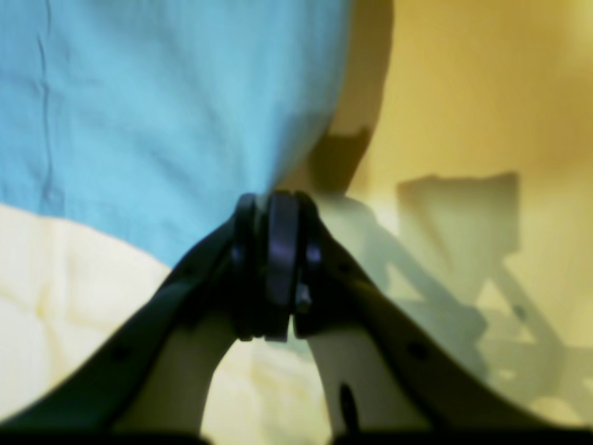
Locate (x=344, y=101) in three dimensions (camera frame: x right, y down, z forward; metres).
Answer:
(0.021, -0.053, 0.151)

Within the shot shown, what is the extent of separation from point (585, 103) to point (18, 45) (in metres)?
0.300

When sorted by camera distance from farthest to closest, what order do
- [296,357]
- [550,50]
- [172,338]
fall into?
[296,357], [550,50], [172,338]

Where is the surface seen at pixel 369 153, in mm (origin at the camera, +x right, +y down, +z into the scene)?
(32, -31, 153)

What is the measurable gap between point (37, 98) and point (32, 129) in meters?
0.021

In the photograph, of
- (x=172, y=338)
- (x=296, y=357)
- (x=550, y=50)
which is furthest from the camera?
(x=296, y=357)

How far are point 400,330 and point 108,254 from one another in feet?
0.654

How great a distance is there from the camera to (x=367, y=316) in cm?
7.0

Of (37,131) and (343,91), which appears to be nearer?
(343,91)

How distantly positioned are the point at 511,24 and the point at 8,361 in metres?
0.393

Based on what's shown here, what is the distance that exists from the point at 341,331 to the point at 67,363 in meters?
0.250

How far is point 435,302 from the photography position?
0.520 feet

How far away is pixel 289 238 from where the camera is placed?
0.088 m

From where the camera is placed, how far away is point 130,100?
18.4 centimetres

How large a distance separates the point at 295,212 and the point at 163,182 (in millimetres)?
125

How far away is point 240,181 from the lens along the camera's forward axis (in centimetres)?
17.6

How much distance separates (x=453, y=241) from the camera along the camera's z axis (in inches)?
5.94

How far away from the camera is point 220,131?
174 mm

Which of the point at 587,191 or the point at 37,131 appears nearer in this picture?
the point at 587,191

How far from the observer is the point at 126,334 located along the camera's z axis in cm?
6.2

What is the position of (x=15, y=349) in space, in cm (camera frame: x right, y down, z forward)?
(-22.9, 10.3, 25.2)

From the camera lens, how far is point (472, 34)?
5.20 inches

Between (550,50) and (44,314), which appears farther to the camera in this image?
(44,314)
